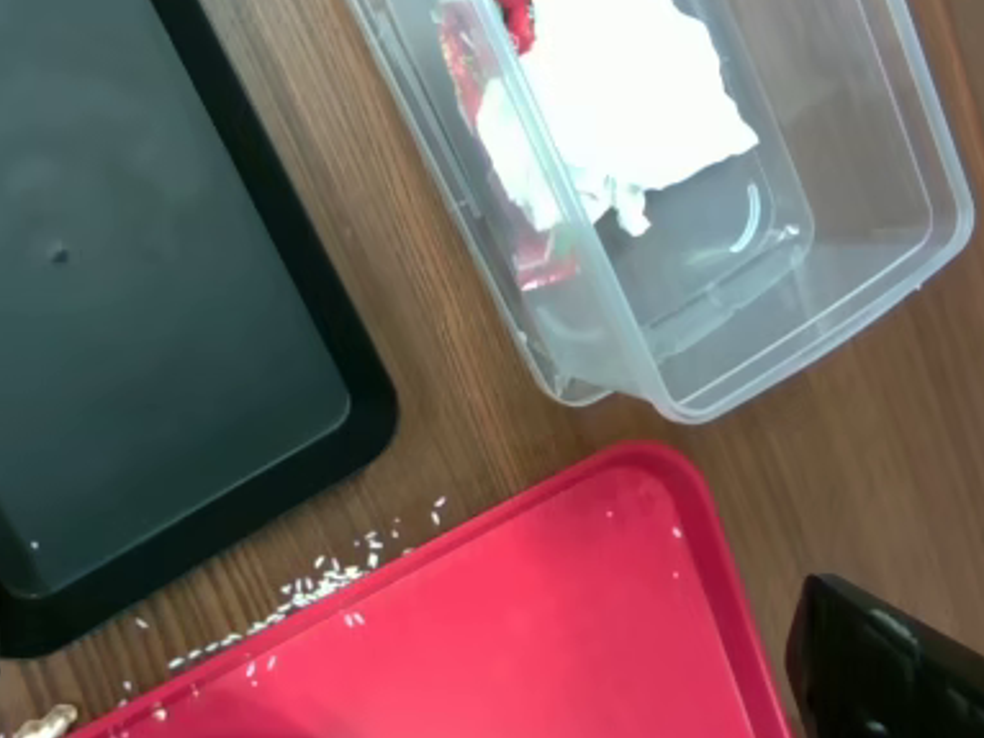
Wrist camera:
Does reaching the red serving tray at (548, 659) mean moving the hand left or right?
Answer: right
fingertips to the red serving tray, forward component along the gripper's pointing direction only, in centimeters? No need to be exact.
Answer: 23 cm
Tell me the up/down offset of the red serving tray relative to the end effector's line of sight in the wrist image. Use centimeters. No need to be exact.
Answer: 26 cm down
